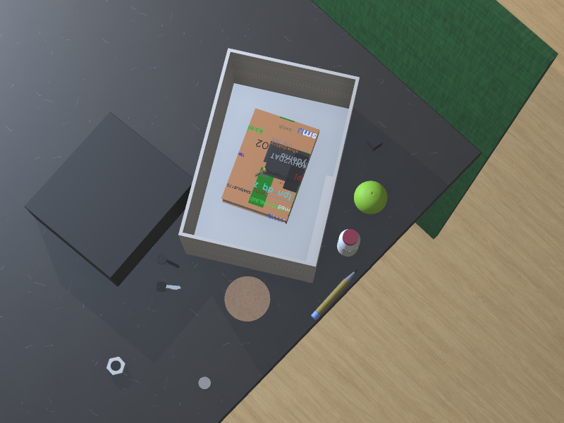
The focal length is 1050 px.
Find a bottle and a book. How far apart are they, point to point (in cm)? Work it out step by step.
Bottle: pixel (348, 242), depth ≈ 201.8 cm
Book: pixel (280, 161), depth ≈ 211.7 cm
Difference in the image plane ≈ 20.8 cm
Depth difference = 211.7 − 201.8 = 9.9 cm
Total distance = √(difference in the image plane² + depth difference²) = √(20.8² + 9.9²) = 23.0 cm
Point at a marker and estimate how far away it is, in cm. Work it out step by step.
Location: (332, 296)
Edges: (313, 318), (357, 269)
Apparent size = √((357 − 313)² + (318 − 269)²) = 66 px
True size ≈ 13.1 cm
Distance = focal length × true size / apparent size = 1050 × 13.1 / 66 = 208.4 cm
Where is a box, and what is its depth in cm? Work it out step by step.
Location: (112, 198)
Edges: (70, 247), (155, 148)
Apparent size = √((155 − 70)² + (247 − 148)²) = 130 px
True size ≈ 25.1 cm
Distance = focal length × true size / apparent size = 1050 × 25.1 / 130 = 202.7 cm
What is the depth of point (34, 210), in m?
2.022
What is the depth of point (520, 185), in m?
3.056
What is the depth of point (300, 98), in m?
2.179
